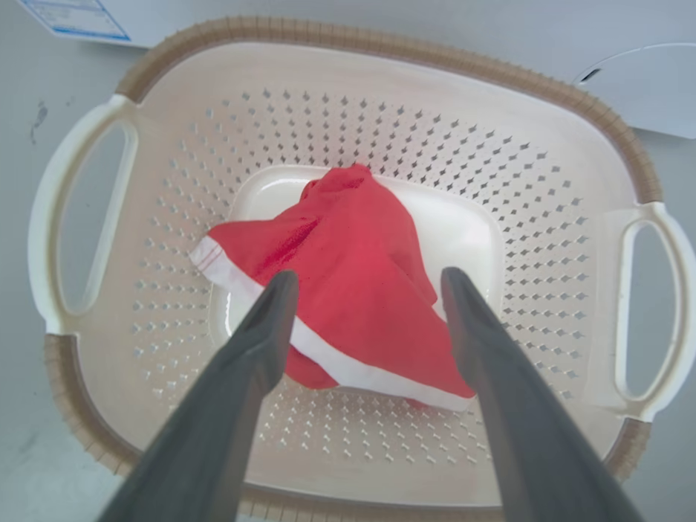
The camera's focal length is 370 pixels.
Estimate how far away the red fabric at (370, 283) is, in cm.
30.1
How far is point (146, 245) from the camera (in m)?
0.218
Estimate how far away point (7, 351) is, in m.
0.311
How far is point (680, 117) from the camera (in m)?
0.310
